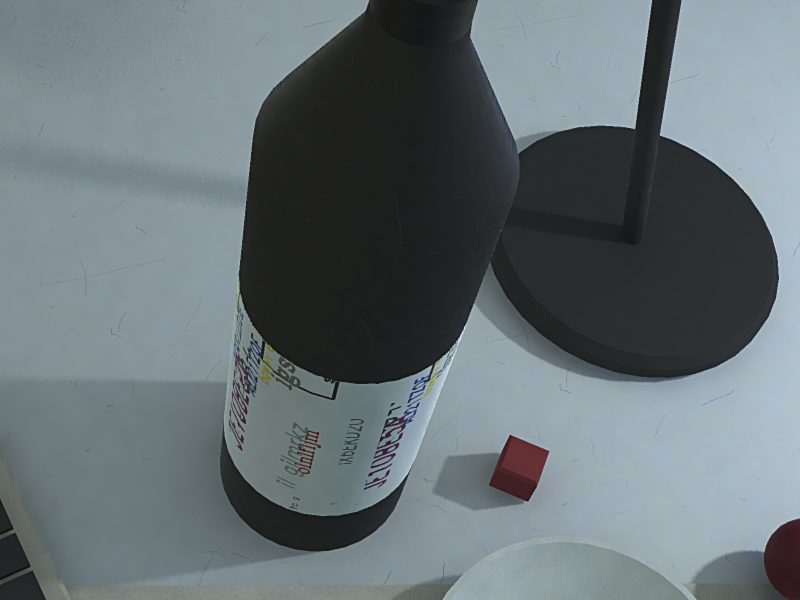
what's the real distance the bottle at (359, 268) to the cube at (519, 468)
Approximately 23.2cm
Estimate depth: the cube at (519, 468).
Approximately 60.4cm
I need to know which of the surface at (304, 450) and the bottle at (359, 268) is farther from the camera.
The surface at (304, 450)
Using depth, how far is the surface at (290, 580) from the surface at (6, 33)?
Approximately 35.9cm
I want to know how far the surface at (6, 33) is from the camera.
Approximately 72.8cm
